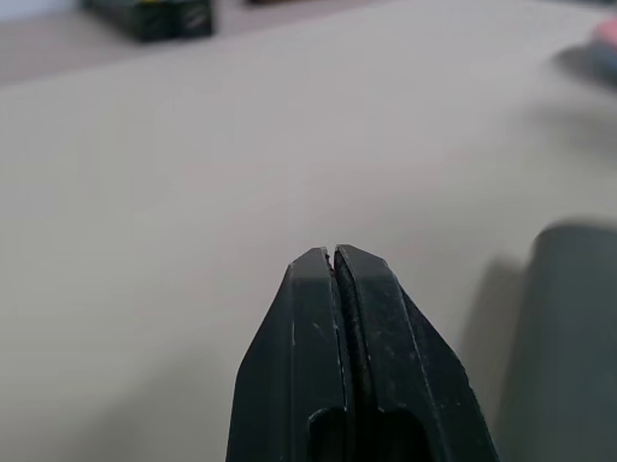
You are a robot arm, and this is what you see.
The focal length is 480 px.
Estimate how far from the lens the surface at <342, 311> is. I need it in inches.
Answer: ~2.9 inches
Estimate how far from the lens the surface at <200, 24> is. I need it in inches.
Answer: ~18.5 inches
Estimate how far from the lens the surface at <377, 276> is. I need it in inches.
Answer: ~3.1 inches
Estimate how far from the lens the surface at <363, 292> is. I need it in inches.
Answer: ~2.9 inches
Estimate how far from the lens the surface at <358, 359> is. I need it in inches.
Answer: ~2.6 inches
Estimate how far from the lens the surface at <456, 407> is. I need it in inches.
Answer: ~2.4 inches
